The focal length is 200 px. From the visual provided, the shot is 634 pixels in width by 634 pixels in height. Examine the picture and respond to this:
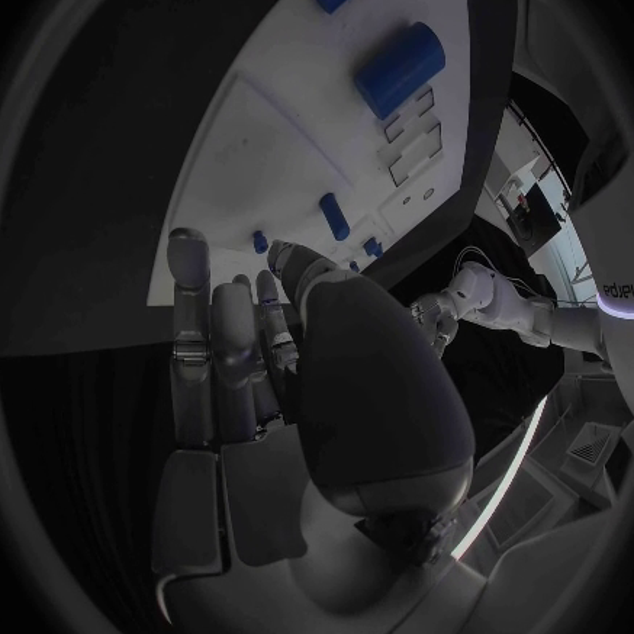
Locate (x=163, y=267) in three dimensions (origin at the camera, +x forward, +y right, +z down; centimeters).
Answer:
(15.7, -15.2, -3.7)

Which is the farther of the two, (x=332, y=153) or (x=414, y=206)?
(x=414, y=206)

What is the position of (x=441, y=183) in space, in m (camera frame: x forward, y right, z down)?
(0.251, 0.203, -0.172)

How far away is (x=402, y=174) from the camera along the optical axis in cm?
18.0

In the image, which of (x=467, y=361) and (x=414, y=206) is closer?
(x=414, y=206)

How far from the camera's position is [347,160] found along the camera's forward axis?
154 mm

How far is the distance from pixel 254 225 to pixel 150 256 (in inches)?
4.19

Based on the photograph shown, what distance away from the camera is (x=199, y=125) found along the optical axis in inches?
3.18

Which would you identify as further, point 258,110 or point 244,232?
point 244,232

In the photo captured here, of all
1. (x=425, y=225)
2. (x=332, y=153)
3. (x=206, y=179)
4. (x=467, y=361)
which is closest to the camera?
(x=206, y=179)

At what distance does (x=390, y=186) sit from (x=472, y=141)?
0.155 metres

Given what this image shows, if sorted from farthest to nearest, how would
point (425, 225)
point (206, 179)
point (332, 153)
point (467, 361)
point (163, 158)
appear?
point (467, 361) > point (425, 225) > point (332, 153) > point (206, 179) > point (163, 158)

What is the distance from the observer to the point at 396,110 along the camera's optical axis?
0.117 m

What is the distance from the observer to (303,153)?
0.127m

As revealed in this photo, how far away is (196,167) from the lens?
0.316 ft

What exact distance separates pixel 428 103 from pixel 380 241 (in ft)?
0.747

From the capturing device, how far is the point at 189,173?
97 mm

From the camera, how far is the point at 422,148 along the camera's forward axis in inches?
6.13

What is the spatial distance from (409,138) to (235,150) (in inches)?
6.08

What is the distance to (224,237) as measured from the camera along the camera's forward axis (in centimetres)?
15.6

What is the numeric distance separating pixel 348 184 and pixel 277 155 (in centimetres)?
8.5

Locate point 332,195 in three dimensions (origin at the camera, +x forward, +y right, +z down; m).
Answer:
(0.176, 0.015, -0.095)

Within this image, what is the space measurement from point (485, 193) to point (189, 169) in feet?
6.123
